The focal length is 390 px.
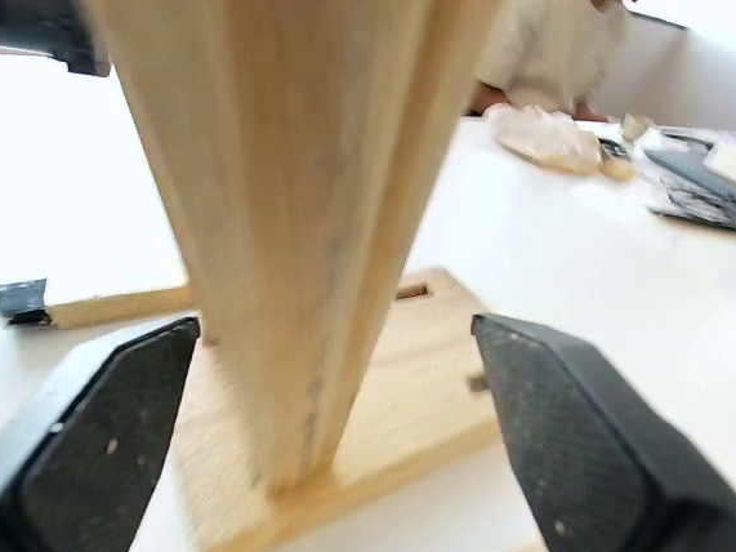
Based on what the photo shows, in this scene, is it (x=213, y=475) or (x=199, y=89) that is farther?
(x=213, y=475)

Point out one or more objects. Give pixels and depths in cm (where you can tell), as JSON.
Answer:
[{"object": "upright leg", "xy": [294, 201]}, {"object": "seat board", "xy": [409, 396], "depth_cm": 21.5}]

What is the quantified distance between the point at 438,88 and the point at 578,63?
1.340m

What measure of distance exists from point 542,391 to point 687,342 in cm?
37.1

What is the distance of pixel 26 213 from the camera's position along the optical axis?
305 mm

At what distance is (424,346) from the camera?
24.8 cm

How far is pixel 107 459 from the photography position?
0.200 ft

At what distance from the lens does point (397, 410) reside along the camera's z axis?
0.207 meters

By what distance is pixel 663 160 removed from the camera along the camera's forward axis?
74.7 centimetres

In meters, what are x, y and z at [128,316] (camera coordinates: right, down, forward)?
(-0.158, 0.027, 0.250)

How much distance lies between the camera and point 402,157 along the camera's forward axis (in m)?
0.074

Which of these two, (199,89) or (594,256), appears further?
(594,256)

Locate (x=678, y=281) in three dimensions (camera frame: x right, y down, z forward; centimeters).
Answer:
(32.6, 0.7, 43.2)

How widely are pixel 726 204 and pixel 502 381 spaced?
781 mm

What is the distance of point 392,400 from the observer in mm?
211

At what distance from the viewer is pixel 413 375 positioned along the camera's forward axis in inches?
8.95

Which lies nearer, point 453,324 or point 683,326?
point 453,324

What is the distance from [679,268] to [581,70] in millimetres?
943
